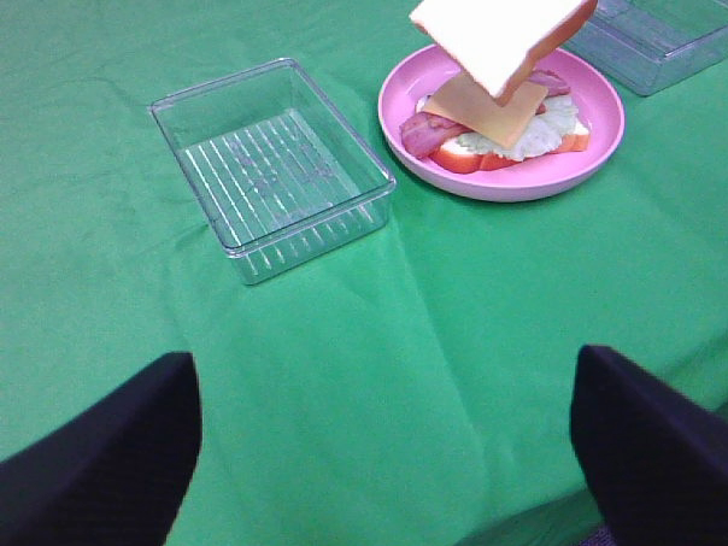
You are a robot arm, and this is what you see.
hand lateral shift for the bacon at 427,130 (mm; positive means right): +44
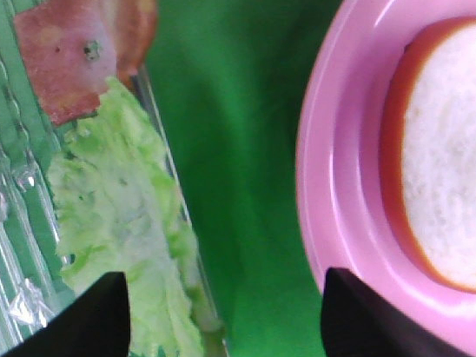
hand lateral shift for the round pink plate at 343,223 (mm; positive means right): +44
